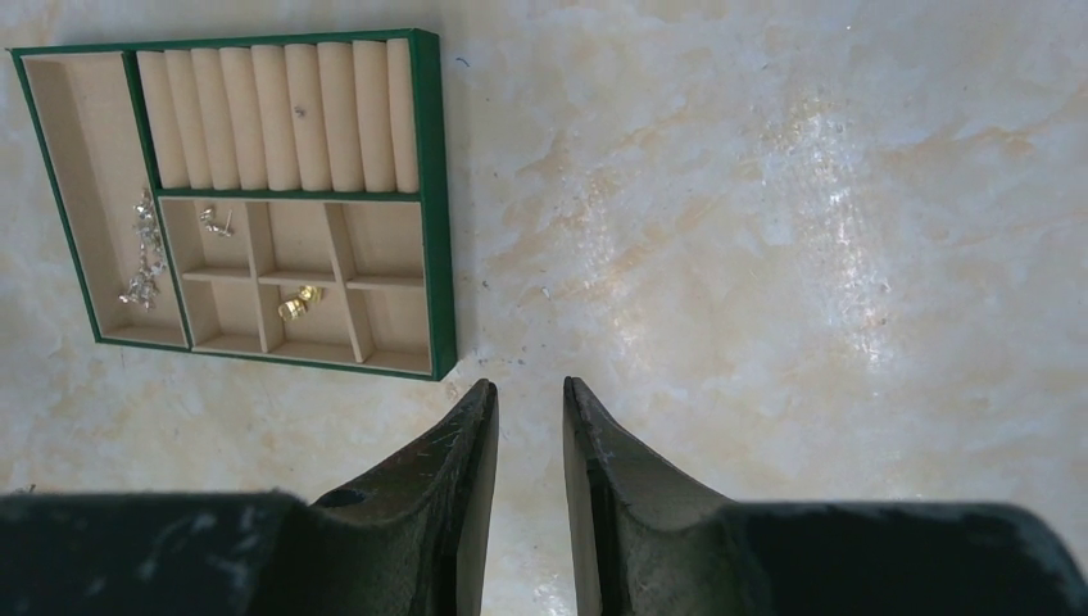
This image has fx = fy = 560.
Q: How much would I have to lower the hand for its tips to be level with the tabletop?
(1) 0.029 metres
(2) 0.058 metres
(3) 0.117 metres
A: (3) 0.117 metres
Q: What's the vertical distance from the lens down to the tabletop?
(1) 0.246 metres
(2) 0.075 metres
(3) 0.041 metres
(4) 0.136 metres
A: (1) 0.246 metres
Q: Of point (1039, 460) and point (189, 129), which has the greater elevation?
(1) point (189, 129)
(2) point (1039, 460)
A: (1) point (189, 129)
